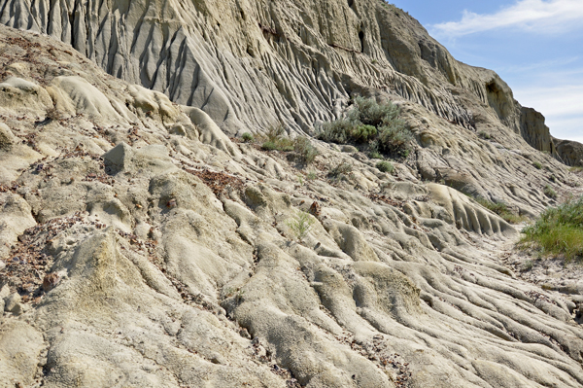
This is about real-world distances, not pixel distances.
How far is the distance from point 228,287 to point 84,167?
2811 mm

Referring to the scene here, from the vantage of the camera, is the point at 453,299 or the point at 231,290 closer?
the point at 231,290

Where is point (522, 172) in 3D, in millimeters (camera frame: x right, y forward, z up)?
(11615, 21469, 1076)

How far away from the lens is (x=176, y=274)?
5.18 metres

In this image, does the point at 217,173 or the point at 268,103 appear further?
the point at 268,103

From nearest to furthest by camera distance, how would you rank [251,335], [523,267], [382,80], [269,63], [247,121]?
1. [251,335]
2. [523,267]
3. [247,121]
4. [269,63]
5. [382,80]

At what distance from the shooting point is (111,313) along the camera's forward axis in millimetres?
4199

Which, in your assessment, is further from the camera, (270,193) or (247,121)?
(247,121)

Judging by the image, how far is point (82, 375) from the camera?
11.5ft

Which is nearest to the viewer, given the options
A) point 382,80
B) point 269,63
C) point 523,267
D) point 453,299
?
point 453,299

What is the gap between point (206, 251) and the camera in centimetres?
569

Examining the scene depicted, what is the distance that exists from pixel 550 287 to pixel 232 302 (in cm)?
743

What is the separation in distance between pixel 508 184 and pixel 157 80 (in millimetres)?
14863

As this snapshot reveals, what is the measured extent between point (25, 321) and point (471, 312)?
20.9 feet

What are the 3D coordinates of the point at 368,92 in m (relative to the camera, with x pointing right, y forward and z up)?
(3.75, 20.69, 4.90)

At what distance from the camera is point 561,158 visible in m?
41.7

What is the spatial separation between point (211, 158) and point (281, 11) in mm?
14438

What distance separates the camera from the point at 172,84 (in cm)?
1411

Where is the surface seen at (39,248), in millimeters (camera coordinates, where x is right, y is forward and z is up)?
(-2757, 4664, -595)

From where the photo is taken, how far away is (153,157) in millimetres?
6938

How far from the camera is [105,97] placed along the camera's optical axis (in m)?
8.95

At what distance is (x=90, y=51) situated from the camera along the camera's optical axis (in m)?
13.6

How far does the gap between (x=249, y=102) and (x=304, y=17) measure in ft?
31.6
